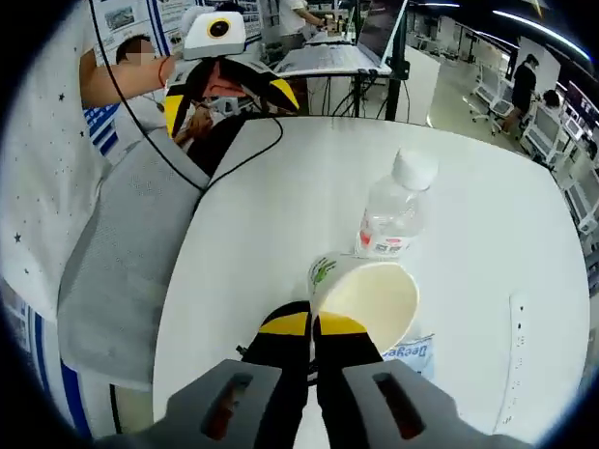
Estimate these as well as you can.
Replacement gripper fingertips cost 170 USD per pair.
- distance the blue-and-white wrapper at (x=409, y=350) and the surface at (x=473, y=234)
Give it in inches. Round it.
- Approx. 9 in.
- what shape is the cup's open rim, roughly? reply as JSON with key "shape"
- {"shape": "round"}
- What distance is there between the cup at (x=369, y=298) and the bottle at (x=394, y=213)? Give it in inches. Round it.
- Approx. 3 in.
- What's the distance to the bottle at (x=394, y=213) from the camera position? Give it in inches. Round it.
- Approx. 6 in.
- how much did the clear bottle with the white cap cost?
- can't tell from the photo
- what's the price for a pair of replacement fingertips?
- 170 USD
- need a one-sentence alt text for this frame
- A gripper with yellow-marked tips reaches a paper cup lying on its side on a white table in a busy office.
